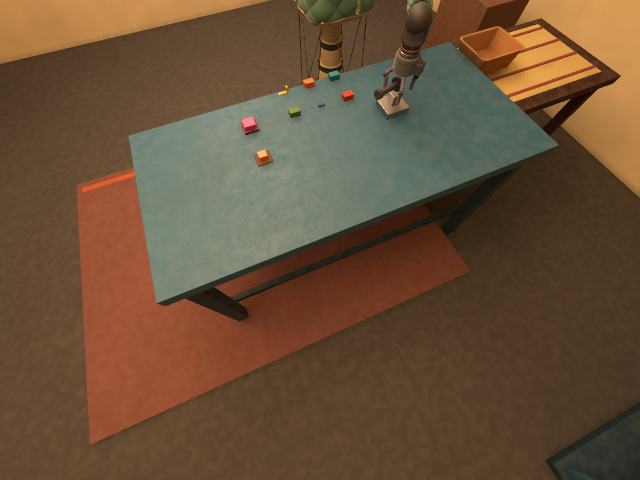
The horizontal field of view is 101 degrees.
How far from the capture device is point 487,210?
1779 mm

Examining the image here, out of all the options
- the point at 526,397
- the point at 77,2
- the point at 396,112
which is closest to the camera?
the point at 396,112

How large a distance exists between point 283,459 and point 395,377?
2.186 feet

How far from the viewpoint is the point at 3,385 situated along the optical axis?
4.517 ft

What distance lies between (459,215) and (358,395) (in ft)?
3.75

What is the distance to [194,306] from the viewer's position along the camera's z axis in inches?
59.85

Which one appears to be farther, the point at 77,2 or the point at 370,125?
the point at 77,2

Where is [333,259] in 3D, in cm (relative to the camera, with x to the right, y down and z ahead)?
(7.3, 10.5, 141.3)

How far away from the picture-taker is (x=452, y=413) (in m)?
1.31

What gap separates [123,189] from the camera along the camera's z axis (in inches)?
73.27

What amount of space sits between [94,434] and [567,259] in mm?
2792

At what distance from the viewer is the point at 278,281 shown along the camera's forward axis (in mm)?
1366

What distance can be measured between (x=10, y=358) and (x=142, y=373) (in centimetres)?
76.0

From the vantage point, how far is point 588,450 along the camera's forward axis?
1.20 metres

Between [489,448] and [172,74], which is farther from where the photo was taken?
[172,74]

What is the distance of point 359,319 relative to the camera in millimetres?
1481

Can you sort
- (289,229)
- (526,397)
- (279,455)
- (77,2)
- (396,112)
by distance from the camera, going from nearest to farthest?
(289,229)
(396,112)
(279,455)
(526,397)
(77,2)

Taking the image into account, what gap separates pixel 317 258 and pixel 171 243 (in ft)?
3.02

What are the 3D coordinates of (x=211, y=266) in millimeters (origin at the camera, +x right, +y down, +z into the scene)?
(-338, 83, 814)

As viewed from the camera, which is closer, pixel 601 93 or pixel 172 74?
pixel 601 93

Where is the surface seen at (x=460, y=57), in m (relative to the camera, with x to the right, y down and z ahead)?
(0.657, -0.853, 1.221)

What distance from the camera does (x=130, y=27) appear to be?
2.63m

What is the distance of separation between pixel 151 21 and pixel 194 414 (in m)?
3.54
